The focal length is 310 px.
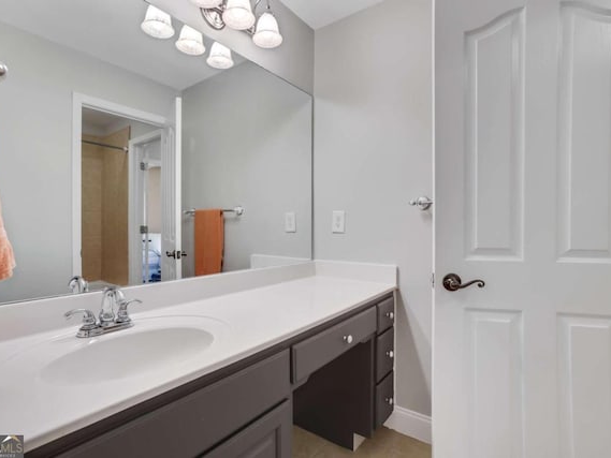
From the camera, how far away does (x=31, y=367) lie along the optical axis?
662 mm

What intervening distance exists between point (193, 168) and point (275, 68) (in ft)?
2.61

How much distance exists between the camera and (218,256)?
1.43 metres

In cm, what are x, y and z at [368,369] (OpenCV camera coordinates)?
(29, 65, 143)

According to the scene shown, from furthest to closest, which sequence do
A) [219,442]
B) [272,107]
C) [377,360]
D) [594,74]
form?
[272,107] → [377,360] → [594,74] → [219,442]

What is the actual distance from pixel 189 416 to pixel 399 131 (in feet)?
5.00

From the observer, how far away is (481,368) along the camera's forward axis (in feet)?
3.72

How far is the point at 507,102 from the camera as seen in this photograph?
3.55 ft

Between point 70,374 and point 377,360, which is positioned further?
point 377,360

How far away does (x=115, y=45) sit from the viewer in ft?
3.43

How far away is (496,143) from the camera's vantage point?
3.59 ft

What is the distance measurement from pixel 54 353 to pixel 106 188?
523 mm

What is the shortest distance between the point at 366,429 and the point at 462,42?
1.66 m

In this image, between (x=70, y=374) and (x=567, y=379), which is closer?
(x=70, y=374)

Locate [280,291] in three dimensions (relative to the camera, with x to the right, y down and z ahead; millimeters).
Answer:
(-120, 299, 1471)

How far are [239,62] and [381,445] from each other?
2012mm

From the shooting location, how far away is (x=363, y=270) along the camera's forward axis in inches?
68.0

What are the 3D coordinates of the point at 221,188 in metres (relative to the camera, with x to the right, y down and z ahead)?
(-0.40, -0.19, 1.45)

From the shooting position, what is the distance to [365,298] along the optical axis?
4.30ft

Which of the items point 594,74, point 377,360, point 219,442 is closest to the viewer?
point 219,442

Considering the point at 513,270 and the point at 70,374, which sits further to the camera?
the point at 513,270

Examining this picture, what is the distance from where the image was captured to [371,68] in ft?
5.61

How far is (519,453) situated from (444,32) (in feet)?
5.01
